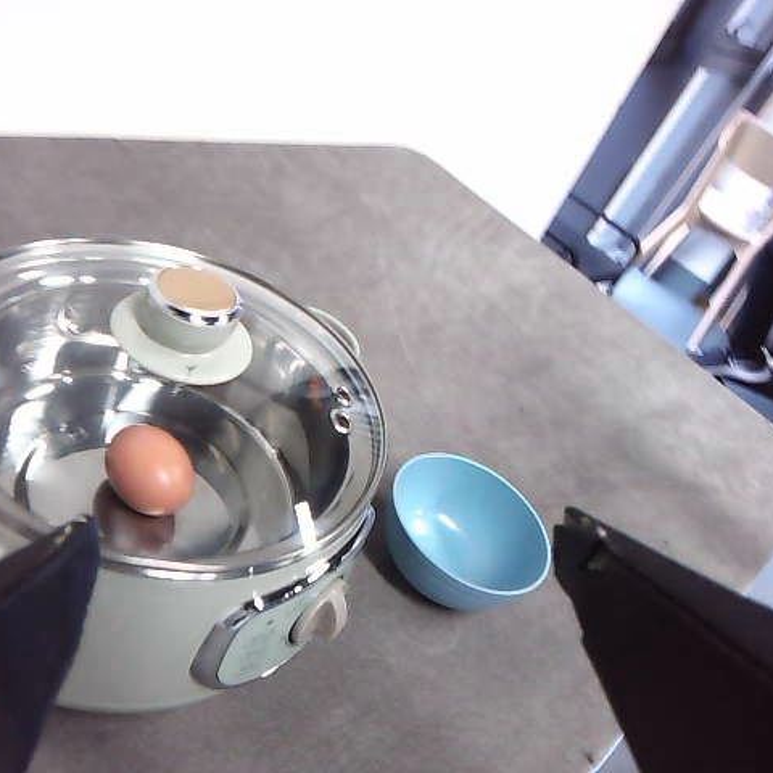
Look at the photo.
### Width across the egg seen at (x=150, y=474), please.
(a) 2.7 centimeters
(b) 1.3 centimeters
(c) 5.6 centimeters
(c) 5.6 centimeters

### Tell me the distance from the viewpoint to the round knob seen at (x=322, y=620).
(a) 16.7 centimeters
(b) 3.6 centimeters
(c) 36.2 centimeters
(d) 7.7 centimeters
(c) 36.2 centimeters

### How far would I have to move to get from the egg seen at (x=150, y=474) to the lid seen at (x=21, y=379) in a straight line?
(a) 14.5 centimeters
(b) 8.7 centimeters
(b) 8.7 centimeters

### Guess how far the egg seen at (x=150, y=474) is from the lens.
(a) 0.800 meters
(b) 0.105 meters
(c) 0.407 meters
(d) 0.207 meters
(c) 0.407 meters

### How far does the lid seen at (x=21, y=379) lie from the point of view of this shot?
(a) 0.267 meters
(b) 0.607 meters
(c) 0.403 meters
(c) 0.403 meters

